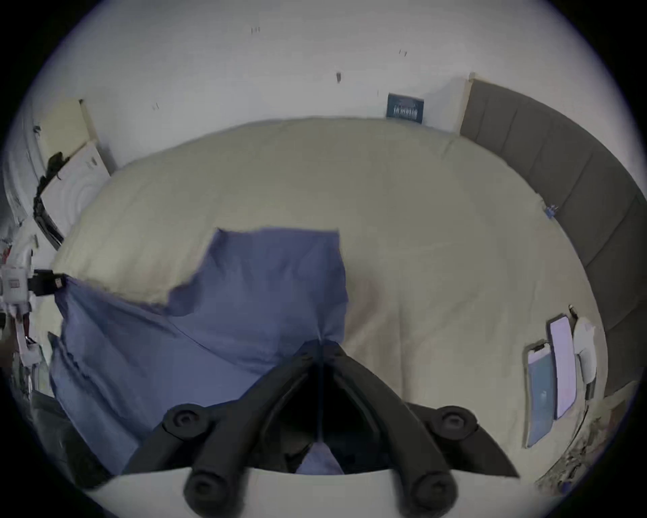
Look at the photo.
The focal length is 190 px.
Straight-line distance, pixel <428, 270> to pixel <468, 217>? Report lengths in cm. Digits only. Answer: 15.0
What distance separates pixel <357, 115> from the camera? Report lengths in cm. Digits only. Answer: 69.7
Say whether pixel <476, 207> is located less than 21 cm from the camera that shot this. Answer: No.
